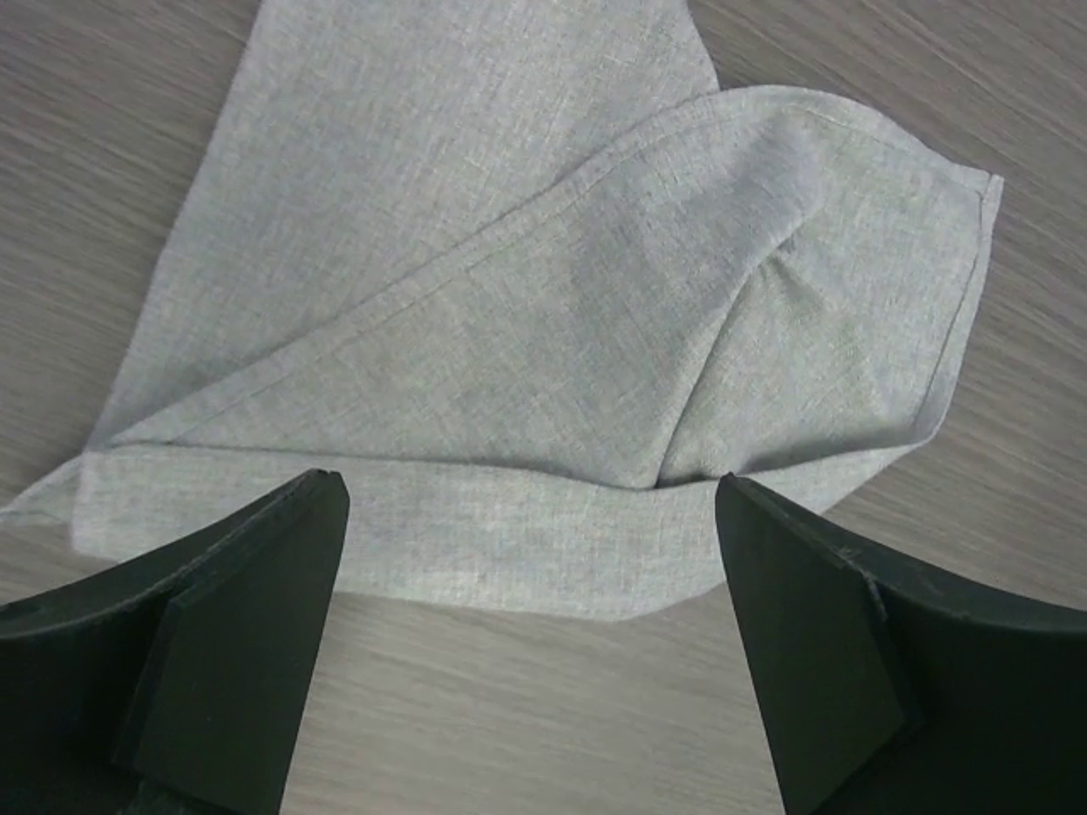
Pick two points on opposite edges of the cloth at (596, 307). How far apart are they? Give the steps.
True span: about 35.5 cm
Opposite edges: (165, 247), (960, 358)
Span in pixels = sqrt((960 - 165)^2 + (358 - 247)^2) = 803 px
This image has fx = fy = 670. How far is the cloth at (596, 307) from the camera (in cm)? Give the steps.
Depth = focal length * true span / span in pixels = 670 * 35.5 / 803 = 29.6 cm
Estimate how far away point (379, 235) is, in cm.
26.2
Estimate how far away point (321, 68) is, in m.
0.25
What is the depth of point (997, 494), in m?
0.34
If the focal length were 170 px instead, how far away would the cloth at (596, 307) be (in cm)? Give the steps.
Depth = focal length * true span / span in pixels = 170 * 35.5 / 803 = 7.5 cm
